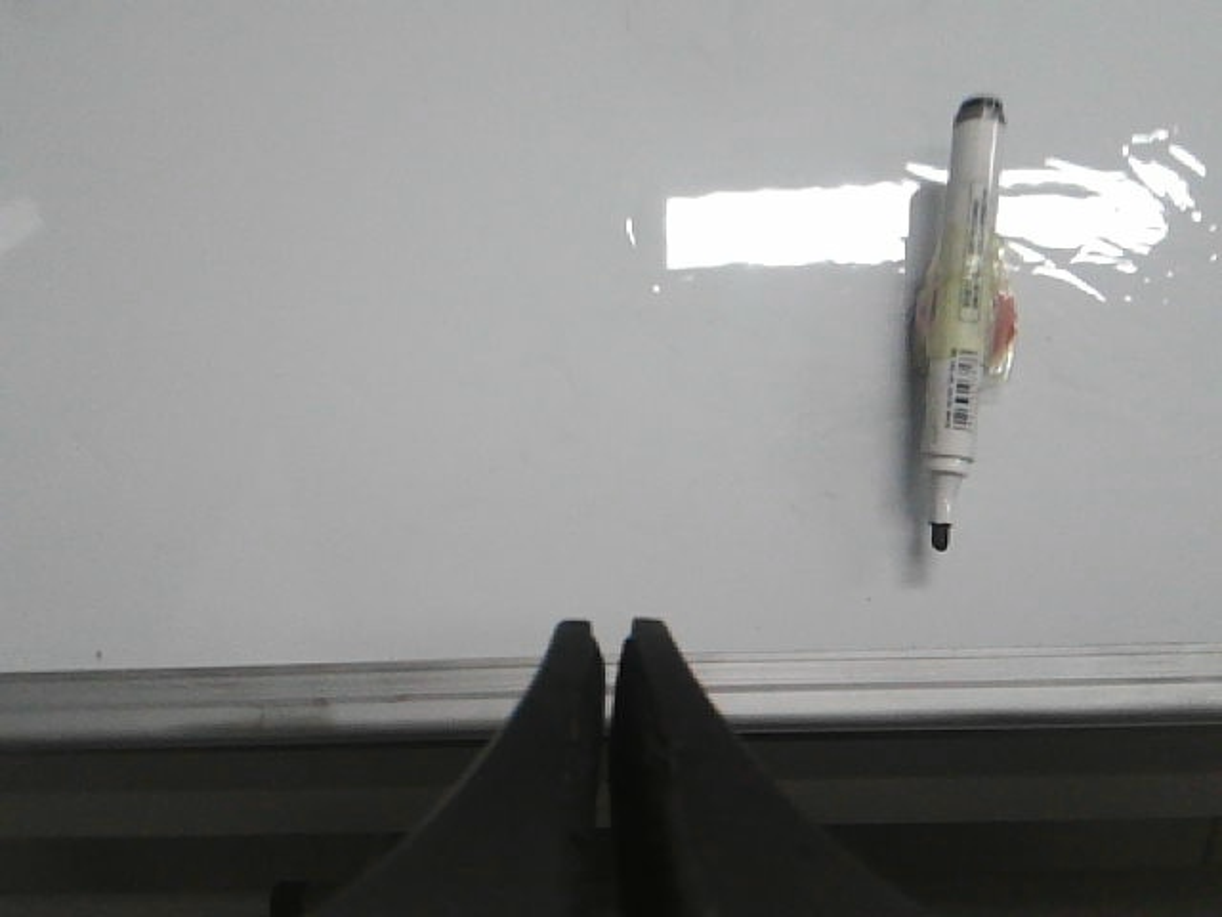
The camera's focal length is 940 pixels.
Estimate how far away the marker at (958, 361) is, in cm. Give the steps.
True size: about 12.9 cm
Opposite edges: (953, 509), (968, 101)
Size in the image = sqrt((968 - 953)^2 + (509 - 101)^2) = 408 px
Distance from the camera = focal length * true size / size in the image = 940 * 12.9 / 408 = 29.7 cm
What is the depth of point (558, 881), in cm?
6.4
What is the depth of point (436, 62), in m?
0.33
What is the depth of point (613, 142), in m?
0.32
